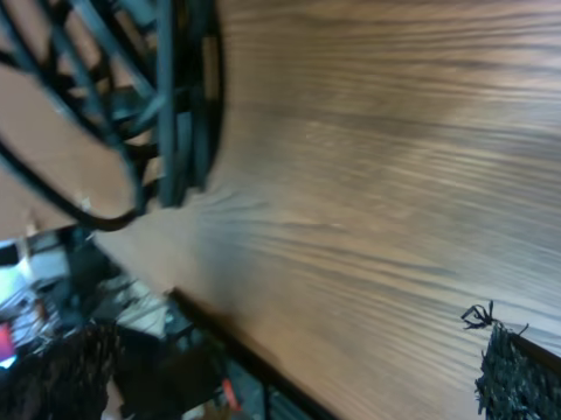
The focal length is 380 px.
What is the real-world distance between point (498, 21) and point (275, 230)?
0.800 ft

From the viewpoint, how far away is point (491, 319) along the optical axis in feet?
0.73

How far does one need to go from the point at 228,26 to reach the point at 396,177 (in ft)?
0.68

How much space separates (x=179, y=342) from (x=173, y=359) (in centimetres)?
3.4

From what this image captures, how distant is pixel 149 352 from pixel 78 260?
3.10 m

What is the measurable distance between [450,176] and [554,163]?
0.05 m

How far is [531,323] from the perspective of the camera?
0.20 m

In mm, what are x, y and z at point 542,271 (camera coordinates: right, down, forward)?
(140, 33, 193)

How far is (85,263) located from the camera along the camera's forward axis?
10.502 ft

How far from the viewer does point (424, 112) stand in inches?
8.68

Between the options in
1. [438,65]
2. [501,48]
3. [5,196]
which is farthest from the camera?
[5,196]

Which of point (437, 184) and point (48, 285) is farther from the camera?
point (48, 285)

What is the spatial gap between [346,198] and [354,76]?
0.289 ft

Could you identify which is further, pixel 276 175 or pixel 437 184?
pixel 276 175

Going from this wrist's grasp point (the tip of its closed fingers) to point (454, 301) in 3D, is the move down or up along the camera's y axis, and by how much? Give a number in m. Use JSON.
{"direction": "down", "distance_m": 0.025}

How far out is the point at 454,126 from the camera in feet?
0.69

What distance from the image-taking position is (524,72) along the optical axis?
0.18m

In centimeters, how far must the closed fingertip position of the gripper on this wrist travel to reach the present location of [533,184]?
16.2

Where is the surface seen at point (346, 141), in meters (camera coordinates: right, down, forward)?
(0.048, -0.049, 0.271)

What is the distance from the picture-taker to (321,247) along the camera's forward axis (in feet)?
1.05

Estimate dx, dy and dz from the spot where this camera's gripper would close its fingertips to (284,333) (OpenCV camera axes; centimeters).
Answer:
(-0.1, 9.5, 30.4)

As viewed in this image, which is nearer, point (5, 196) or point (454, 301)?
point (454, 301)

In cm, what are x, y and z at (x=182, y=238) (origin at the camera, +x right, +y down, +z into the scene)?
(-13.2, 3.9, 52.7)

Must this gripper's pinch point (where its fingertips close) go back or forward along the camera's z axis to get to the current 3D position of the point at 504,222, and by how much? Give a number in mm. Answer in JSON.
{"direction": "forward", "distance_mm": 107}

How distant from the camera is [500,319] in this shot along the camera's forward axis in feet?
0.71

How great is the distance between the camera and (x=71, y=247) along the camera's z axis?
313.4 centimetres

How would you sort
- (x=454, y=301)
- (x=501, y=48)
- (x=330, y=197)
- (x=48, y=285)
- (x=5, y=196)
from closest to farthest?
(x=501, y=48)
(x=454, y=301)
(x=330, y=197)
(x=5, y=196)
(x=48, y=285)
